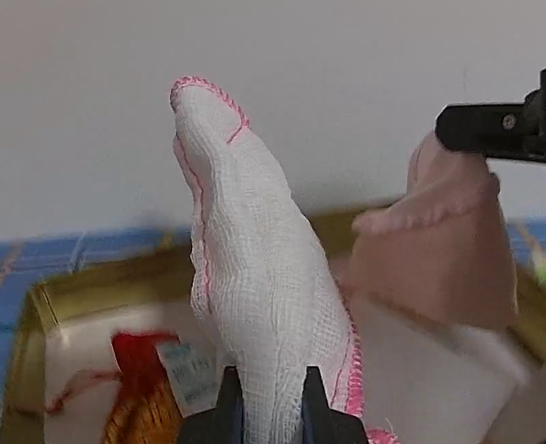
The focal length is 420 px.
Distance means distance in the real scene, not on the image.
<question>What is the distance between pixel (x=265, y=9) and pixel (x=212, y=166), measured point to point?</question>
<answer>0.198 meters</answer>
<question>What is the distance between pixel (x=405, y=49) and pixel (x=35, y=291), measured point to point?</question>
<answer>0.294 meters</answer>
<question>What is the distance between pixel (x=241, y=22) and pixel (x=164, y=206), measured point to point?</question>
<answer>0.161 meters</answer>
<question>how far away is pixel (x=265, y=9) from the camera in this shot</question>
<answer>0.265 meters</answer>
<question>Pixel (x=405, y=49): more than 0.7 meters from the lens or not?</question>
<answer>No</answer>
